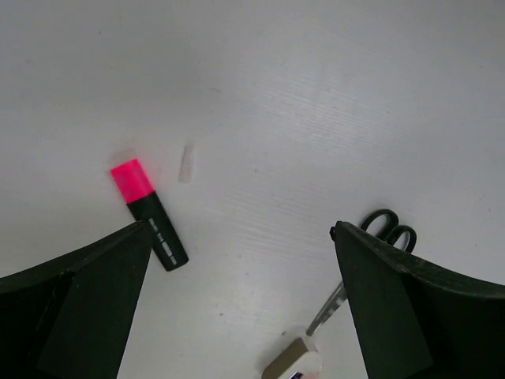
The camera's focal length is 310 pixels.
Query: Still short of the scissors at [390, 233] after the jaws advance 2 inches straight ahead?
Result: yes
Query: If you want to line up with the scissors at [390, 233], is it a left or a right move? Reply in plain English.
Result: From the hand's current position, the scissors at [390, 233] is to the right.
